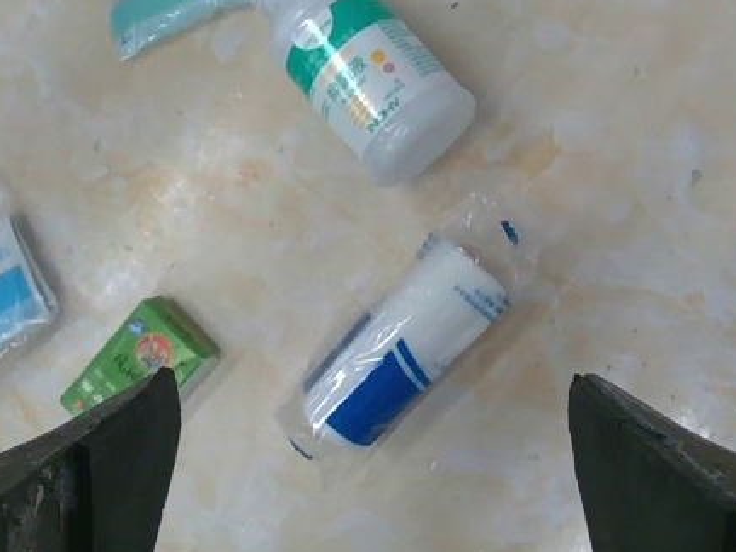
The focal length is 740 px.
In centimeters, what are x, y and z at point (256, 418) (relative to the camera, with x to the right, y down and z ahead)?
(-4.5, 5.7, 29.7)

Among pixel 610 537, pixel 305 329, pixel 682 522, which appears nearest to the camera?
pixel 682 522

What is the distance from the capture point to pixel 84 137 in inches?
12.65

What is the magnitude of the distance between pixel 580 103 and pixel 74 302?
22.3cm

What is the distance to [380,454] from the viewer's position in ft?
0.932

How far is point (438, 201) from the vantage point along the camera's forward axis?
0.926 ft

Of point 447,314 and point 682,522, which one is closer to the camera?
point 682,522

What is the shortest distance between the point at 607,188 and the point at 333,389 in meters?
0.123

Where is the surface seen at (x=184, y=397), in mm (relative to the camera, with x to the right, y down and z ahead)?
(-74, 49, 300)

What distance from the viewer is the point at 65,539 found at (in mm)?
95

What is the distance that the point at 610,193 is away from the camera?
10.50 inches

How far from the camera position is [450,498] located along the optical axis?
27.7 cm

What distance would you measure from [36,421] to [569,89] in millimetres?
261

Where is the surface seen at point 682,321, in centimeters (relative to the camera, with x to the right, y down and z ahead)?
(11.3, 1.6, 25.9)

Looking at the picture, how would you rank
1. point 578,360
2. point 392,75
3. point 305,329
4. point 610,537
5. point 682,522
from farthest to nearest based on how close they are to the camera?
point 305,329 → point 578,360 → point 392,75 → point 610,537 → point 682,522

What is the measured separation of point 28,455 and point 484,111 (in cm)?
21.9

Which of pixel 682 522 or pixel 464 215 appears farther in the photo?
pixel 464 215

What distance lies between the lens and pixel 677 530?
0.305 ft

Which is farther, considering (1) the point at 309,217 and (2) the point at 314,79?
(1) the point at 309,217

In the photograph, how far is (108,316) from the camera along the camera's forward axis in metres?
0.315

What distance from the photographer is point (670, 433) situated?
107 millimetres

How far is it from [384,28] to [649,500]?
188 millimetres

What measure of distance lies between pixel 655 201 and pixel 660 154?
0.057ft
